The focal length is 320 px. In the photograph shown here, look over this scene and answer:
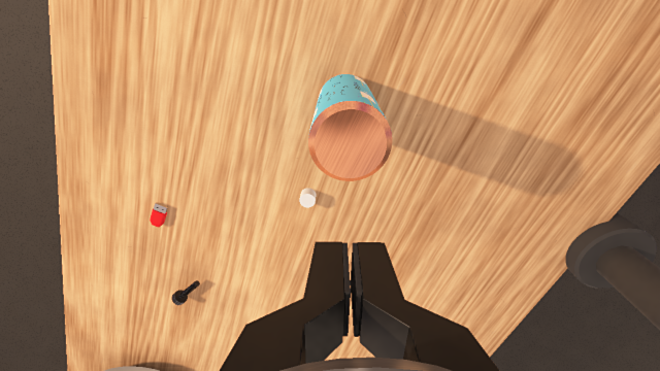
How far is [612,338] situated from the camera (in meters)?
1.368

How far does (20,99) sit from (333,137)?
1.229 m

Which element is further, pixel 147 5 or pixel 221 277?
pixel 221 277

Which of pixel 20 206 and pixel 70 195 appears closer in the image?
pixel 70 195

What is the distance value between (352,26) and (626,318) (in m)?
1.738

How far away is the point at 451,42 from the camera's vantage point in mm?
291

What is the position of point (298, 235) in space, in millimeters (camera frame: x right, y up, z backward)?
(-39, -62, -389)

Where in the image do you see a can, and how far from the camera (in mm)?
[349,130], 192 mm

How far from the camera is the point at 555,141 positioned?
0.331 metres

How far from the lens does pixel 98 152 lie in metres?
0.345

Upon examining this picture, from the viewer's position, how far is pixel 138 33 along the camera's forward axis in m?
0.292

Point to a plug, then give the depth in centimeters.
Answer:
[158,214], 37.0 centimeters

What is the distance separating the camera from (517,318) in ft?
1.464

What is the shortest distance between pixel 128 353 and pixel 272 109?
462 mm

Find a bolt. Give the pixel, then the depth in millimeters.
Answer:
(183, 295), 420 millimeters

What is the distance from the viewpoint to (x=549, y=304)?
1.286 meters

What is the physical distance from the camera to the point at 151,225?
38.6 centimetres

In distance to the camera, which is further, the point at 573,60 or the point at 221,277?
the point at 221,277

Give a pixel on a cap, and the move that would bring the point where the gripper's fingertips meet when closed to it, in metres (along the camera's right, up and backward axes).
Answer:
(307,197), offset (-0.031, 0.014, -0.236)

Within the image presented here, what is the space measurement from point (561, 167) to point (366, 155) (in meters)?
0.271

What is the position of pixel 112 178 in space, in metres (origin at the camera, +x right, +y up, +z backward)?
(-0.247, 0.008, -0.359)
